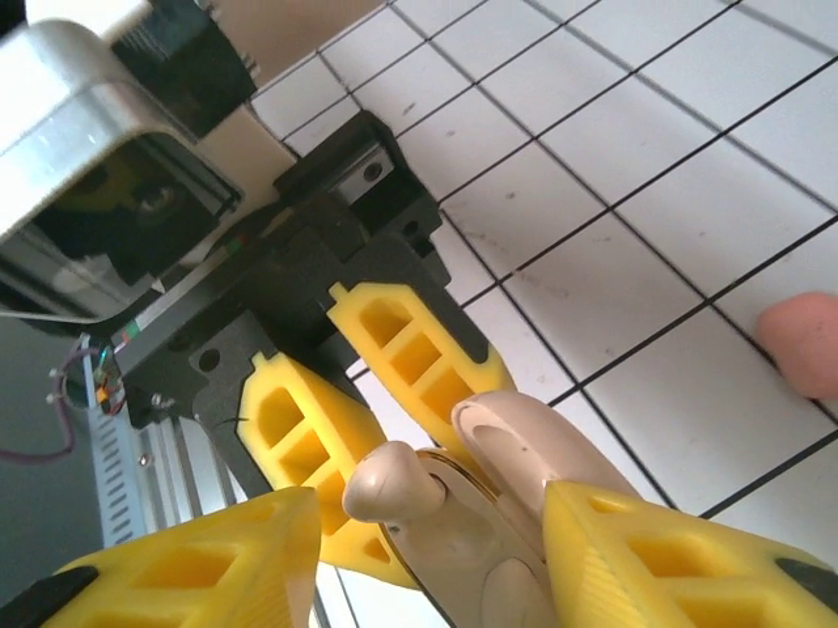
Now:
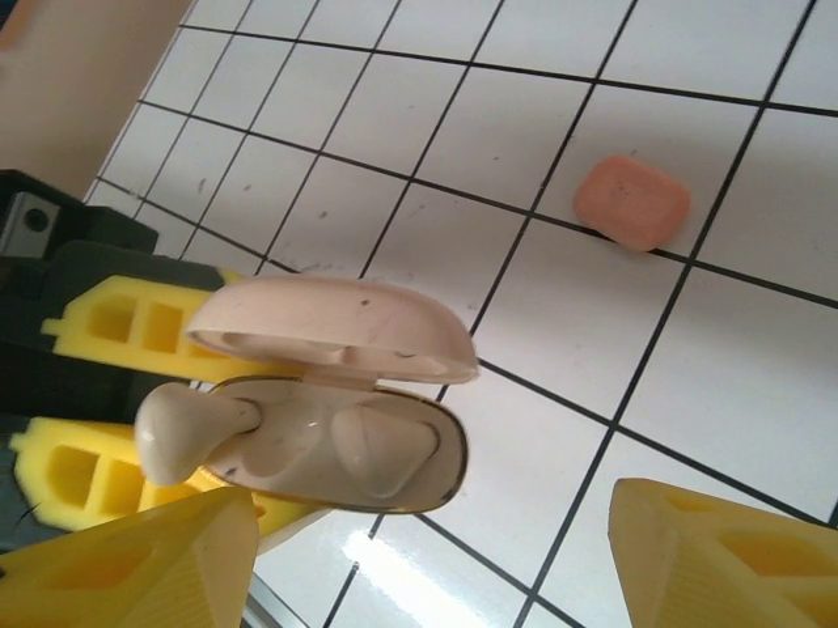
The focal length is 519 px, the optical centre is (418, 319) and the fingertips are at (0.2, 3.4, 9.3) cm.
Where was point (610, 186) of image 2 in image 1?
[808, 321]
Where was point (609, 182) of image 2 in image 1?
[809, 317]
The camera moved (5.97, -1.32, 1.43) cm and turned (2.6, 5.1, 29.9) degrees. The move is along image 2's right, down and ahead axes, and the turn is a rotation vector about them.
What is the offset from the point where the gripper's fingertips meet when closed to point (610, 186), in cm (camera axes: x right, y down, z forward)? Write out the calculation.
In image 1: (808, 321)
Lens distortion: small
Without the rotation = (808, 321) rotated by (-2.6, -5.1, -29.9) degrees = (699, 172)
Shift in x = 699 - 610 = 89 px
Pixels from centre = 699 - 418 = 281 px
Depth = (focal length * move right - pixels from centre * move ahead) / shift = (519 * 5.97 - 281 * 1.43) / 89 = (3098.43 - 401.83) / 89 = 2696.6 / 89 = 30.3 cm
Right of the camera = (x - centre x) * depth / focal length = (610 - 418) * 30.3 / 519 = 11.2 cm
Down from the camera = (y - centre y) * depth / focal length = (186 - 319) * 30.3 / 519 = -7.8 cm
Offset = (right, down, depth) - fingertips = (11.2, -7.8, 30.3) - (0.2, 3.4, 9.3) = (11.0, -11.2, 21.0) cm
Between the fingers? no
